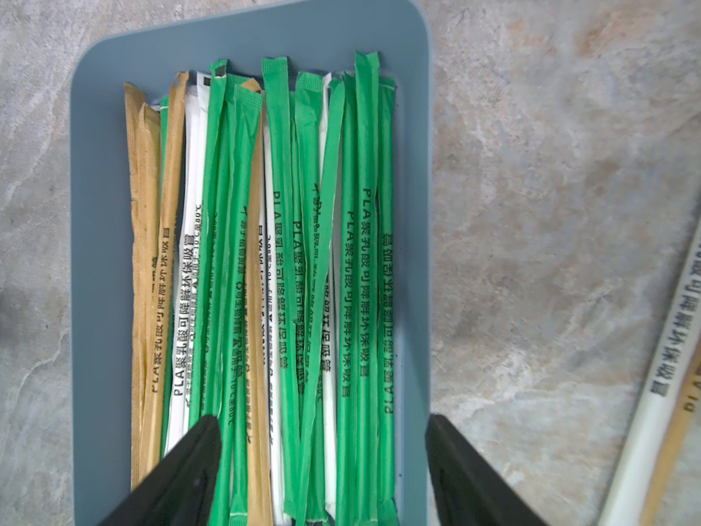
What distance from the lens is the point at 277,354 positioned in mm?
164

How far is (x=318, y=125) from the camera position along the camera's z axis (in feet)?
0.536

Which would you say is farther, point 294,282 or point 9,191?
point 9,191

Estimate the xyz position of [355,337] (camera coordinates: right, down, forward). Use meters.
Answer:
(0.002, 0.037, 0.156)

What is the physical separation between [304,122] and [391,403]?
0.151 meters

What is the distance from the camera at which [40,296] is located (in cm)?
20.3

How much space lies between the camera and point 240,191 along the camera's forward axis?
0.507 ft

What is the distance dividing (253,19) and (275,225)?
9.3 cm

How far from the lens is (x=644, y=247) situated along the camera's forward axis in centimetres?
14.9

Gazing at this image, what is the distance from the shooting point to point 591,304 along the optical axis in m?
0.152

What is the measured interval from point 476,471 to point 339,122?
0.483 ft

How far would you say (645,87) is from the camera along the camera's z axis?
149mm

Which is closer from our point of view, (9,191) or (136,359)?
(136,359)

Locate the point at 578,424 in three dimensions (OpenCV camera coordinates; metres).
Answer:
(0.113, 0.075, 0.153)

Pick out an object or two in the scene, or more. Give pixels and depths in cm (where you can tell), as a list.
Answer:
- white straw (696, 282)
- storage box (100, 228): 16.6 cm

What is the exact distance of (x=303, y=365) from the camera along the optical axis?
163 mm

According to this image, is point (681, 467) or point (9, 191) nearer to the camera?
point (681, 467)

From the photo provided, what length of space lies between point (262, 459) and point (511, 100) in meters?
0.223
